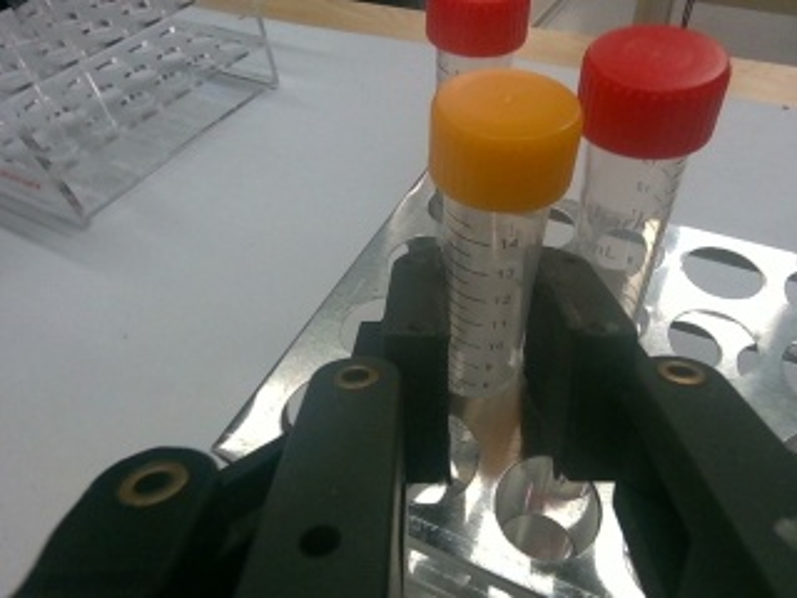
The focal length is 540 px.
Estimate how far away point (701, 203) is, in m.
0.262
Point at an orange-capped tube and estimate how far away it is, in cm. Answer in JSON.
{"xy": [504, 113], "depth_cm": 5.9}
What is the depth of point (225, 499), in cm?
6.3
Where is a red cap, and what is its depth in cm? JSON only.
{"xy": [656, 68], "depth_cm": 7.6}
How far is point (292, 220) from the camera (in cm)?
26.5
